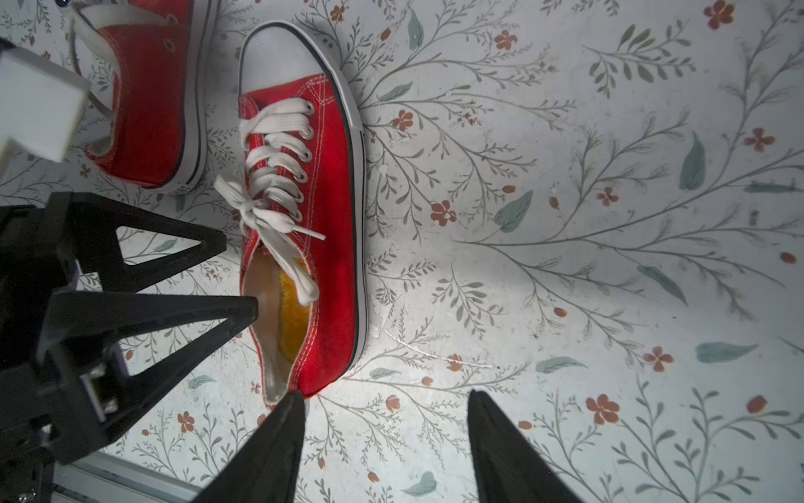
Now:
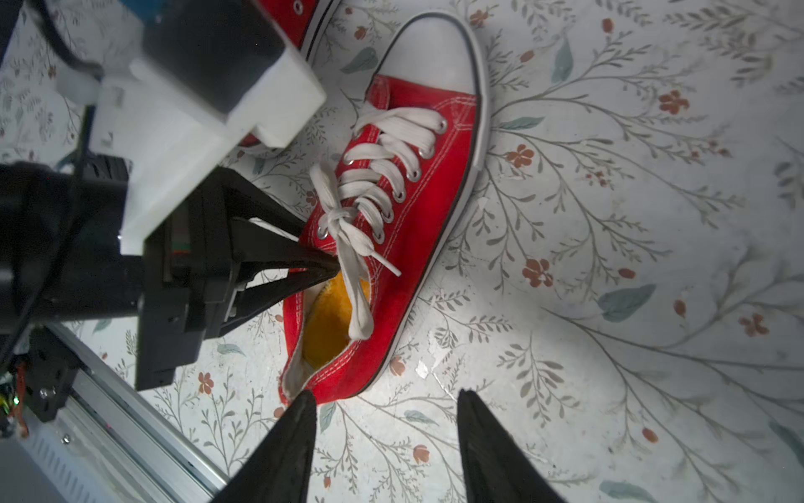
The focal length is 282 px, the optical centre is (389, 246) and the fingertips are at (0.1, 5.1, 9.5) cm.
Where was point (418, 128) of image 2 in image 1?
[289, 116]
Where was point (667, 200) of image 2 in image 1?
[522, 120]
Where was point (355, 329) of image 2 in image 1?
[304, 295]
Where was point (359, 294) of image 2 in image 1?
[297, 269]
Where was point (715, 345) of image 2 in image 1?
[585, 222]
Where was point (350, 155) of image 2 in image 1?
[248, 162]
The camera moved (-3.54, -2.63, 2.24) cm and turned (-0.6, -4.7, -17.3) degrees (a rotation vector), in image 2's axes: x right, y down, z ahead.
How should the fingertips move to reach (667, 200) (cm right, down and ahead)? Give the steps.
In image 1: (522, 120)
Lens distortion: small
Corrected for the turn = (522, 120) rotated by (0.6, 4.7, 17.3) degrees = (586, 162)
Disparity in x = 586 − 667 = -81 px
Pixels from centre = 586 − 389 = 197 px
Depth = (focal length × move right − pixels from centre × move ahead) ÷ disparity = (282 × (-3.54) − 197 × 2.24) ÷ (-81) = (-998.28 − 441.28) ÷ (-81) = -1439.56 ÷ (-81) = 17.8 cm
Right of the camera ≈ 17.6 cm
Down from the camera ≈ -2.7 cm
From the fingertips = (right, down, depth) − fingertips = (17.6, -2.7, 17.8) − (0.1, 5.1, 9.5) = (17.5, -7.8, 8.3) cm
Between the fingers? no
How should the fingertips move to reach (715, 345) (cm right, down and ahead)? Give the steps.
In image 1: (585, 222)
Lens distortion: small
Corrected for the turn = (585, 222) rotated by (0.6, 4.7, 17.3) degrees = (620, 284)
Disparity in x = 620 − 715 = -95 px
Pixels from centre = 620 − 389 = 231 px
Depth = (focal length × move right − pixels from centre × move ahead) ÷ disparity = (282 × (-3.54) − 231 × 2.24) ÷ (-95) = (-998.28 − 517.44) ÷ (-95) = -1515.72 ÷ (-95) = 16.0 cm
Right of the camera ≈ 18.5 cm
Down from the camera ≈ 5.2 cm
From the fingertips = (right, down, depth) − fingertips = (18.5, 5.2, 16.0) − (0.1, 5.1, 9.5) = (18.4, 0.1, 6.5) cm
Between the fingers? no
